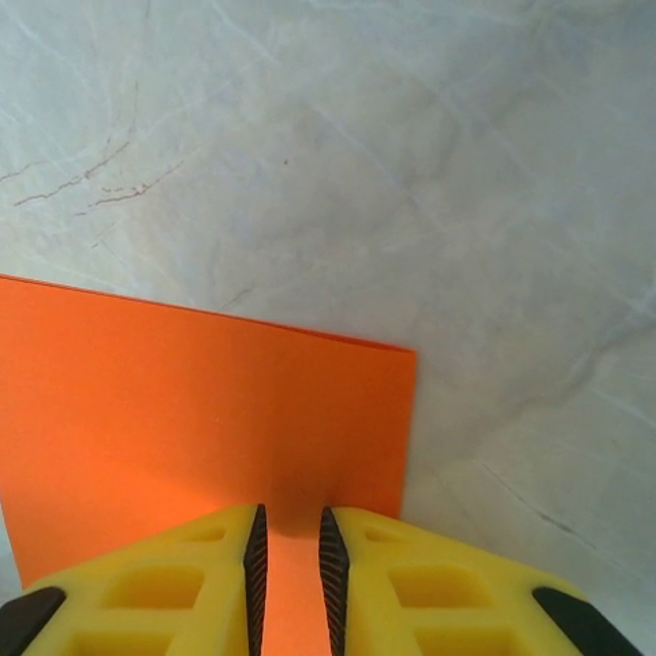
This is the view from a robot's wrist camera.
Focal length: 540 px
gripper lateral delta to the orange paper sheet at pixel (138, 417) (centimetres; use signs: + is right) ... -3.0
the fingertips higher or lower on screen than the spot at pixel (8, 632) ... higher
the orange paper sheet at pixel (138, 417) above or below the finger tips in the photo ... above
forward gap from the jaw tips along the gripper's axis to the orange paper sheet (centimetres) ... 1.6
